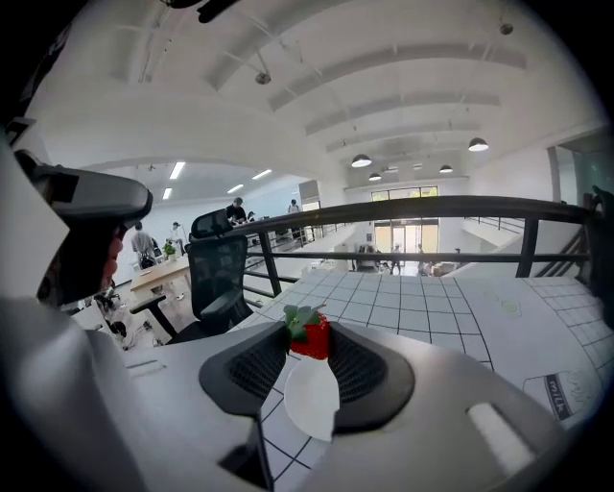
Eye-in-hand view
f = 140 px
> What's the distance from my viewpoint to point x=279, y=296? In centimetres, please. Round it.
46
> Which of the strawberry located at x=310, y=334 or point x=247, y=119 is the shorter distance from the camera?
strawberry located at x=310, y=334
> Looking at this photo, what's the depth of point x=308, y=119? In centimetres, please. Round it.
322
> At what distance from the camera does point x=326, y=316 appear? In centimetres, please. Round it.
34
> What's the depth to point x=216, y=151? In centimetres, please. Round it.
188
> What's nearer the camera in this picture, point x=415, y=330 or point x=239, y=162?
point x=415, y=330
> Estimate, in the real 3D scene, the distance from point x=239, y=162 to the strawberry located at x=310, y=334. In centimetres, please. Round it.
300
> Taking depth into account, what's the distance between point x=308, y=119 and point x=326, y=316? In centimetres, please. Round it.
467
